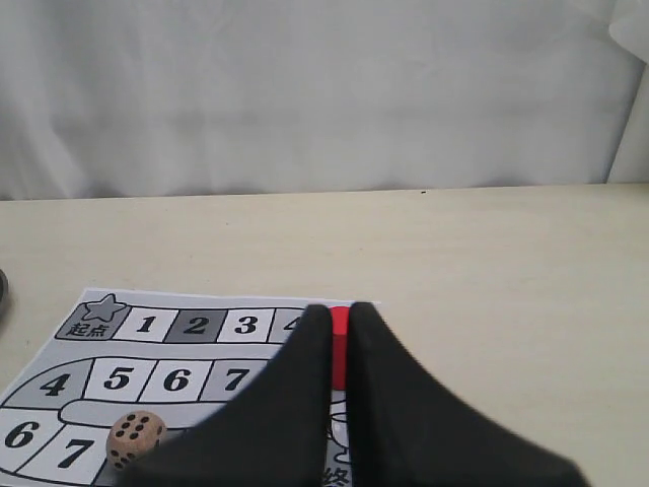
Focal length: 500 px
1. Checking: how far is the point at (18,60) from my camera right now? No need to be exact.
Approximately 25 inches.
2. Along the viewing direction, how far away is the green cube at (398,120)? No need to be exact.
I don't see a green cube.
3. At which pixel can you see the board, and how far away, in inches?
(153,327), 18 inches
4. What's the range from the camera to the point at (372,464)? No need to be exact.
Approximately 3 inches.
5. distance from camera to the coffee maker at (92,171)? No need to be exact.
I can't spot any coffee maker.
